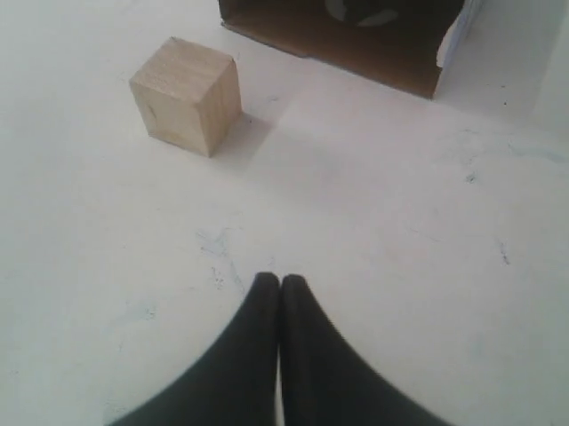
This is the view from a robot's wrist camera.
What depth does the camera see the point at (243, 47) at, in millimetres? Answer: I'd estimate 487 mm.
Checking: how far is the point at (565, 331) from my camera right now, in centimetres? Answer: 28.9 cm or so.
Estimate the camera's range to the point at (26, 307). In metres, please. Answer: Around 0.320 m.
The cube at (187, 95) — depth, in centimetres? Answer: 34.8 cm or so.
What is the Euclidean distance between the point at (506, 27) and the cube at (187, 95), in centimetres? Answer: Around 36.0 cm.
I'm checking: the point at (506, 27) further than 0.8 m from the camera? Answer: No.
